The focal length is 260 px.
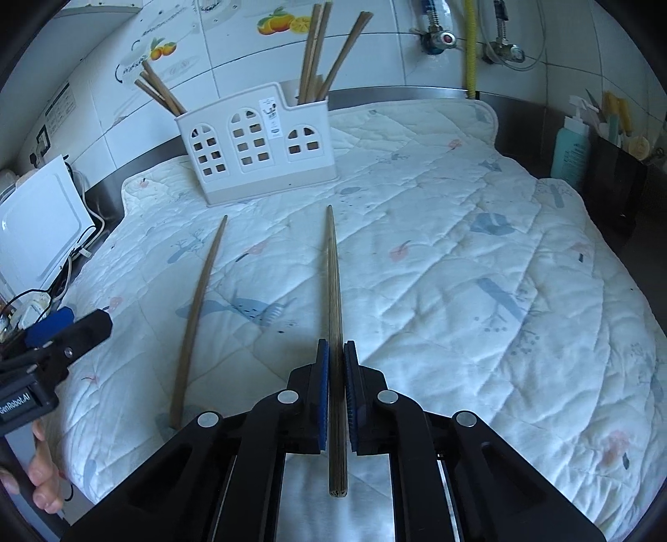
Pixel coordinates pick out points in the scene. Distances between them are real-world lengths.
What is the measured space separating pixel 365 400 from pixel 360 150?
1.319ft

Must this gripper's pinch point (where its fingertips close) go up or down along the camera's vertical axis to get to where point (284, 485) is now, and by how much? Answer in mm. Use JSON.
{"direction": "down", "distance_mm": 55}

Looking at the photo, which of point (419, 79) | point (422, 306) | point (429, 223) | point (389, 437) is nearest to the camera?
point (389, 437)

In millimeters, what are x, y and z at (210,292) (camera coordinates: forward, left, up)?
(190, 98, -8)

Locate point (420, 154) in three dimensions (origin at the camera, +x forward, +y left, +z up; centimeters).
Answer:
(34.8, -13.6, 20.1)

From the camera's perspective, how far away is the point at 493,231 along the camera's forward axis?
187mm

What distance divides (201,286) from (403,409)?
184mm

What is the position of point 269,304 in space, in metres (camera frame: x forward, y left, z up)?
(0.171, 0.043, -0.015)

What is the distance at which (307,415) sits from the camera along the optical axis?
2.84 inches

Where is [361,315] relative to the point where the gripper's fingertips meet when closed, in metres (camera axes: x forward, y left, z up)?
(0.023, -0.016, 0.017)

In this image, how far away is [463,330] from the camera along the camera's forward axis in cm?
13.1

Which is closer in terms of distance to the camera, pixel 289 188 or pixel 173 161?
pixel 289 188

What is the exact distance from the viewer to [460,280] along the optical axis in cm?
15.7

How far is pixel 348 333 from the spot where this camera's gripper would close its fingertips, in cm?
1.9

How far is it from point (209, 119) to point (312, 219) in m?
0.19

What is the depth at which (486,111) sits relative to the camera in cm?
31.5

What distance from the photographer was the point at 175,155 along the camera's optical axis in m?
0.39

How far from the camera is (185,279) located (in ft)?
0.69

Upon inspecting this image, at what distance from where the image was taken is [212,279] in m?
0.20

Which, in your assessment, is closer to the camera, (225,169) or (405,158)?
(225,169)

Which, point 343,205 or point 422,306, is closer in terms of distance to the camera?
point 422,306

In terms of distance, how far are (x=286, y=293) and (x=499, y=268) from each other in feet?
0.51

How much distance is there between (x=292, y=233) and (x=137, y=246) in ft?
0.84

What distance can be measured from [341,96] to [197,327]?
1.312 feet

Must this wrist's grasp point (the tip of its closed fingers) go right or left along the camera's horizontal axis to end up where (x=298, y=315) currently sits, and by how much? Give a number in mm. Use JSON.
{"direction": "left", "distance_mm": 23}

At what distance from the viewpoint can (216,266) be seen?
21.6 centimetres

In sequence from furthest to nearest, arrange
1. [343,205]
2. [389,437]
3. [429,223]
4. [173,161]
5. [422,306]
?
[173,161] → [343,205] → [429,223] → [422,306] → [389,437]
